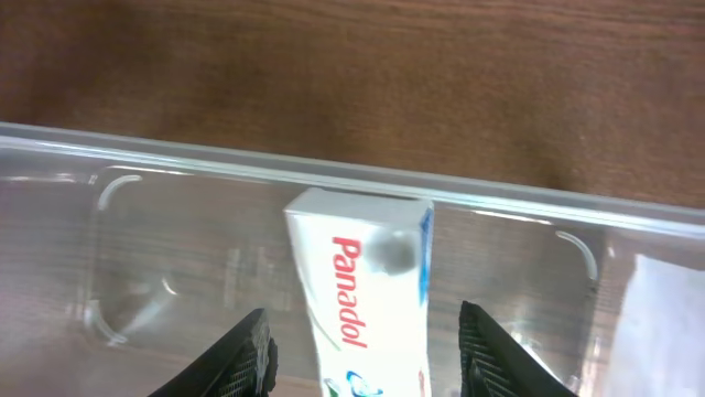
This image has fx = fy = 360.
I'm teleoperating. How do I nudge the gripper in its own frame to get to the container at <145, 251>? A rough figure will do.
left 12 cm, down 5 cm, forward 11 cm
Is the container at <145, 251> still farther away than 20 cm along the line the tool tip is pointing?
no
